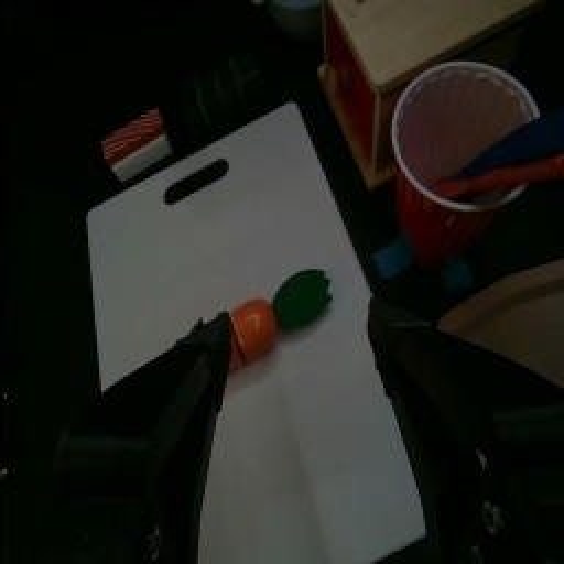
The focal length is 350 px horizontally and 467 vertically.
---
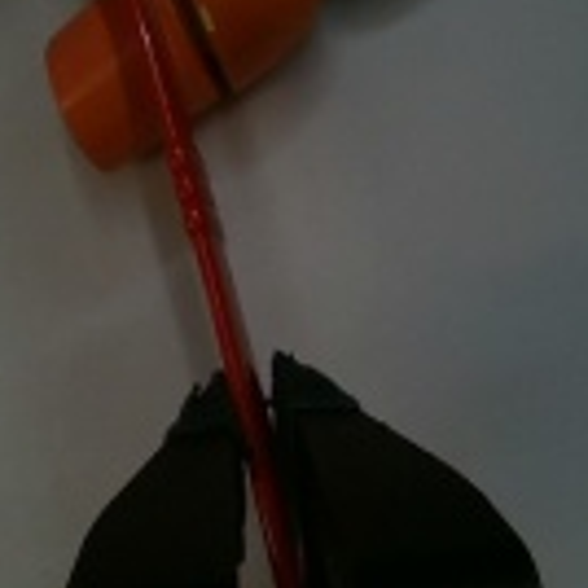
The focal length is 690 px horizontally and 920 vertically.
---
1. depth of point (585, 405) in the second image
Approximately 18.2 cm.
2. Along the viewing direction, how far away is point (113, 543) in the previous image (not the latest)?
Approximately 6.6 cm.
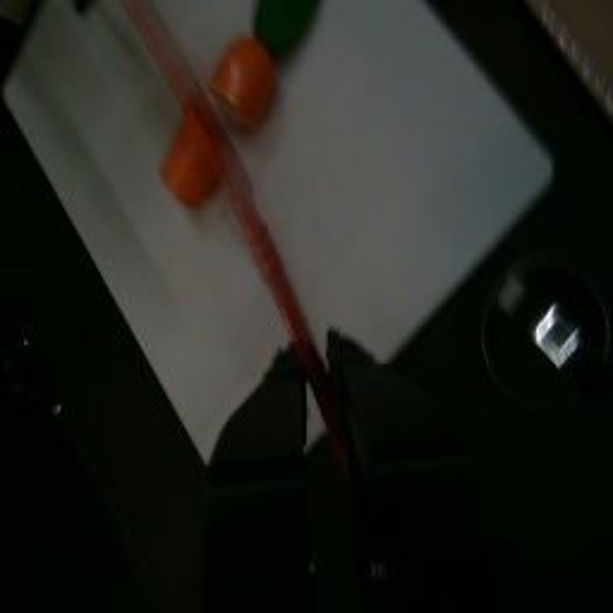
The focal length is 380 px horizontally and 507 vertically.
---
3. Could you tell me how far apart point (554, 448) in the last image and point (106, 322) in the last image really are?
Approximately 31.2 cm.
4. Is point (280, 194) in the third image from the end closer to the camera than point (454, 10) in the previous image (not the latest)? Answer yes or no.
No.
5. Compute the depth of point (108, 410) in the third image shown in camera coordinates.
Approximately 29.8 cm.
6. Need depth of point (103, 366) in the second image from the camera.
Approximately 20.5 cm.
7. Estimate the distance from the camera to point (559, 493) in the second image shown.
Approximately 18.1 cm.
